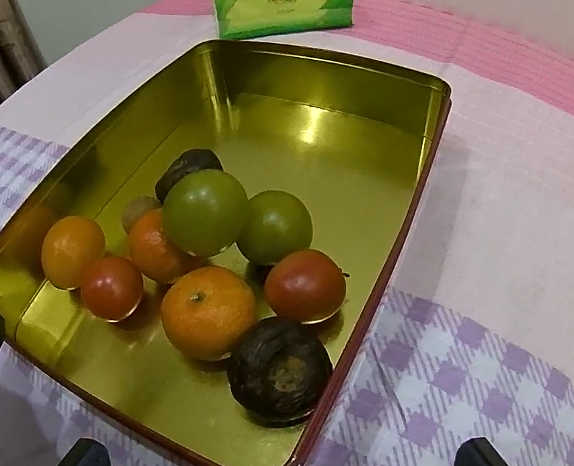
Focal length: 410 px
Query: The surface at <540, 83> and the surface at <212, 173>: which one is nearer to the camera? Answer in JSON.
Result: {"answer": "surface at <212, 173>"}
Query: Order the surface at <456, 413> and the surface at <458, 11> by distance to the camera: which is closest? Answer in JSON.
Result: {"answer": "surface at <456, 413>"}
Query: Of the surface at <552, 436> and the surface at <271, 9>, which one is farther from the camera? Answer in JSON.
Result: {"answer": "surface at <271, 9>"}
